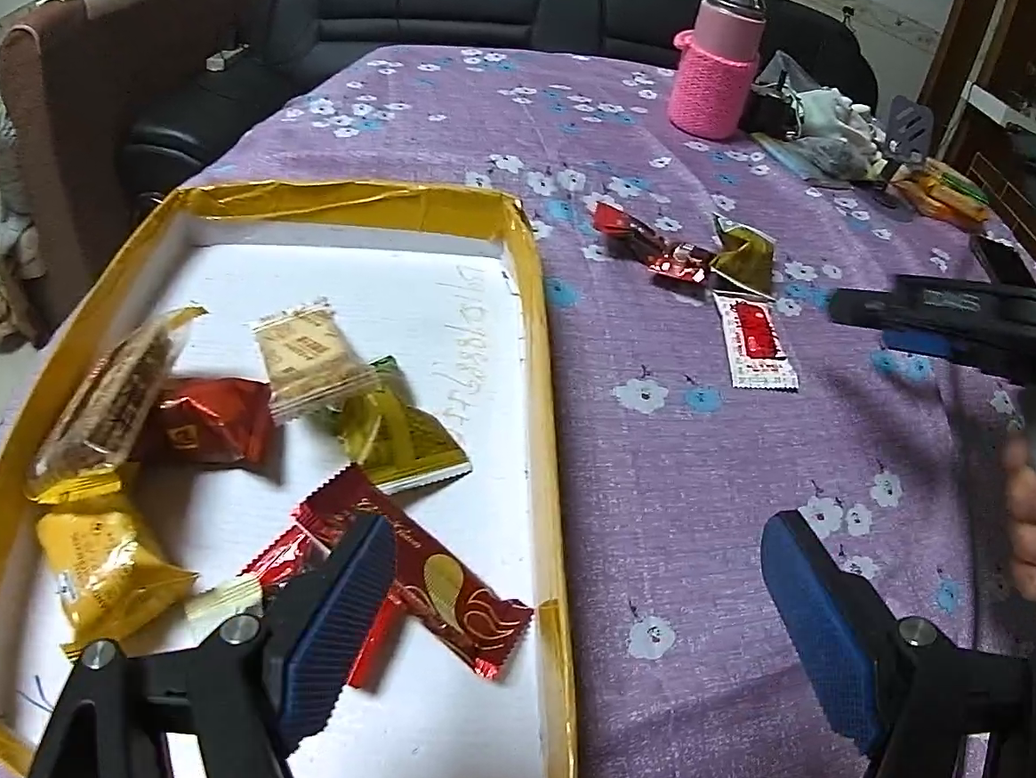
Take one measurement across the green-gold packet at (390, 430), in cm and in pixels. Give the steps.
Physical span ≈ 4.7 cm
Endpoints: (357, 392), (436, 483)
Span in pixels = √((436 - 357)² + (483 - 392)²) = 121 px
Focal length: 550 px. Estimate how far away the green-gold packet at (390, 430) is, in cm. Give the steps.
Depth = focal length · physical span / span in pixels = 550 · 4.7 / 121 = 21.4 cm
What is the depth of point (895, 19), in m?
1.328
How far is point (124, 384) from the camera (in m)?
0.152
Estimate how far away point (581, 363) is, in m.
0.277
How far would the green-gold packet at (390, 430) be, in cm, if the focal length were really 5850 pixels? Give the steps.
Depth = focal length · physical span / span in pixels = 5850 · 4.7 / 121 = 227.2 cm
